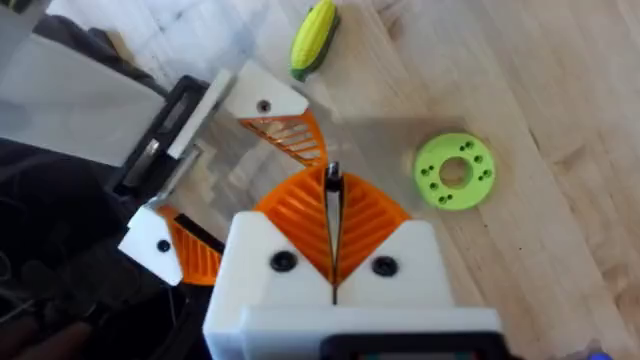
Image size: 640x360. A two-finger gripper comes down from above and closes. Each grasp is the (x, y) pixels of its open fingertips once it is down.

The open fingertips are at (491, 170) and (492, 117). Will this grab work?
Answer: No

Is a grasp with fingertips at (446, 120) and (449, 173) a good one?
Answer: Yes

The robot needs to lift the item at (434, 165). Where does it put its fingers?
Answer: [[430, 212], [452, 166]]

